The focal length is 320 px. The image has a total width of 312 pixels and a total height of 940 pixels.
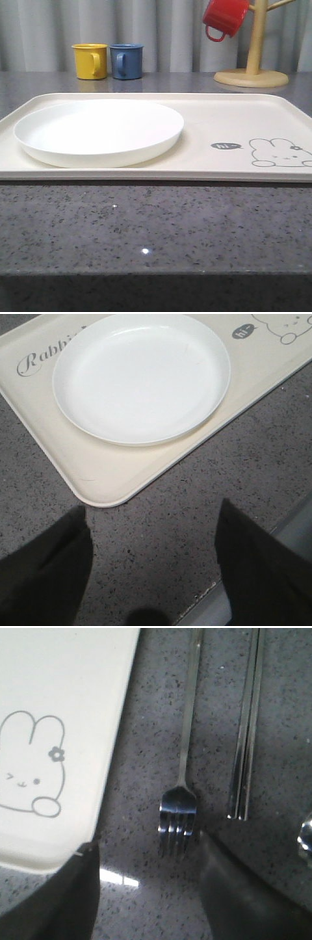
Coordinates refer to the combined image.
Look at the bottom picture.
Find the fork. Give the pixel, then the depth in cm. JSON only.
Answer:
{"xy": [180, 791], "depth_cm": 22.3}

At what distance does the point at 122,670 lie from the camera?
0.234 m

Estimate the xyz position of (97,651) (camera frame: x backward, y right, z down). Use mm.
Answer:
(-237, -44, -99)

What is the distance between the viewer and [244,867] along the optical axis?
3.57 inches

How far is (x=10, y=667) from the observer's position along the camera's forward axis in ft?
0.773

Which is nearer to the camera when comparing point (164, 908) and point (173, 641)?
point (164, 908)

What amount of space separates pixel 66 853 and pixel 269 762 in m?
0.155

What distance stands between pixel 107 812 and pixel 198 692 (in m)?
0.110

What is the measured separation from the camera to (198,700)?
236mm

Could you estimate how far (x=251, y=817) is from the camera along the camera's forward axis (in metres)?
0.226

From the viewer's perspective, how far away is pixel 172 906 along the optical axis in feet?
0.722

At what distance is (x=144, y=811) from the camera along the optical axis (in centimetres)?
22.7

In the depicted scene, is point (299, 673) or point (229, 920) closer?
point (229, 920)

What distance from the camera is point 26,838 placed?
0.731 ft

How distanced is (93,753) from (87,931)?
14.9 cm

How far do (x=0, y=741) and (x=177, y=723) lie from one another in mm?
129

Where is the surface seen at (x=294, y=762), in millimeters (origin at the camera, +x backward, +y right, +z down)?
(-230, 98, -15)

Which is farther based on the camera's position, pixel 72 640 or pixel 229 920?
pixel 72 640
